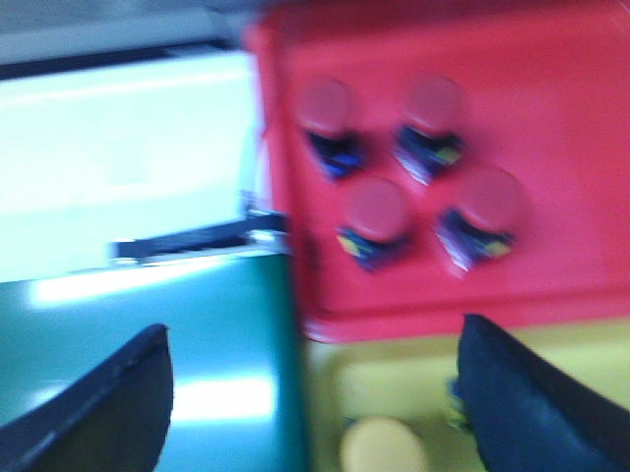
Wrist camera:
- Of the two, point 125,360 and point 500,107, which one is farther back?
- Point 500,107.
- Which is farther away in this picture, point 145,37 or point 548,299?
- Point 145,37.
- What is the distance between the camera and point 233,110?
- ~15.4 inches.
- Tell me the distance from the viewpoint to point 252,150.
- ~14.9 inches.
